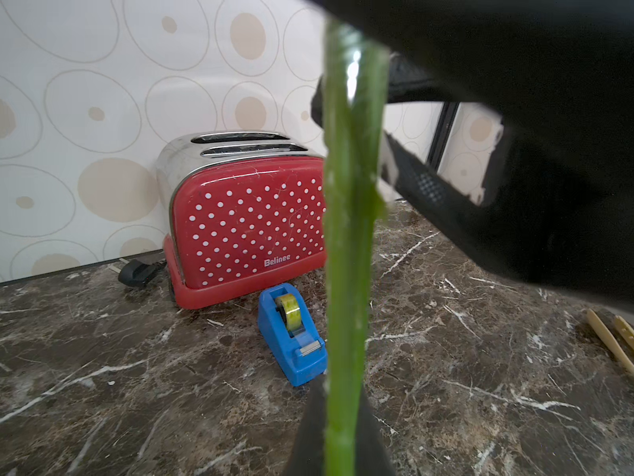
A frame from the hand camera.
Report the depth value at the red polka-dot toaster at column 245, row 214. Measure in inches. 14.0 inches.
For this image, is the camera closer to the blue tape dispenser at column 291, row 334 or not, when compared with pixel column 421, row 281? Yes.
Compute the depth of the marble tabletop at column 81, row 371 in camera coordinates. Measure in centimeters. 32.2 centimeters.
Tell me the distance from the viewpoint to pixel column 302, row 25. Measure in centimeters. 47.0 centimeters.
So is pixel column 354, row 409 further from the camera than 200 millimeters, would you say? No.
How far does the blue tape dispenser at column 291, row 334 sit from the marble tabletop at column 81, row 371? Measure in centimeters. 23.8 centimeters.
